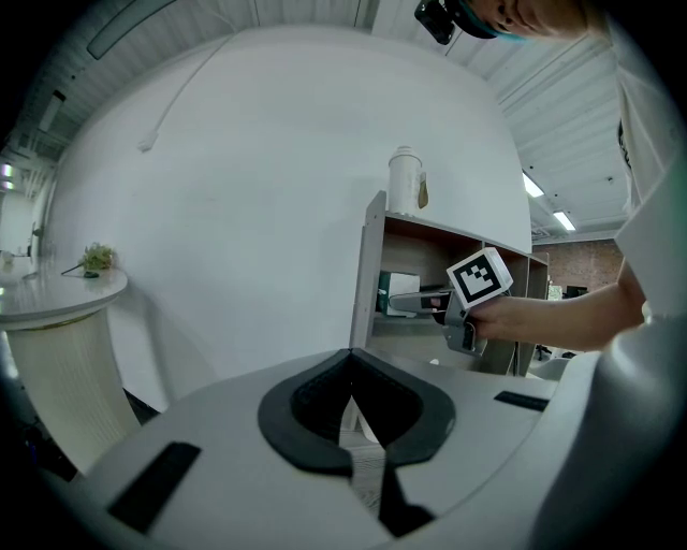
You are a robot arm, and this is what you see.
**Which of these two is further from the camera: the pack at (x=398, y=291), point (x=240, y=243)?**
point (x=240, y=243)

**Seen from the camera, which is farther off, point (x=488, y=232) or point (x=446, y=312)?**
point (x=488, y=232)

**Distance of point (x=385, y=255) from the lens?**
0.461 metres

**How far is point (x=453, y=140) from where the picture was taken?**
0.492 metres

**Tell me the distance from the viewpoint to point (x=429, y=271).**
0.483 metres

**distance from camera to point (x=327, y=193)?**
0.434 metres

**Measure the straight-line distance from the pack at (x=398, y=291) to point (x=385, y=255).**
0.181 metres

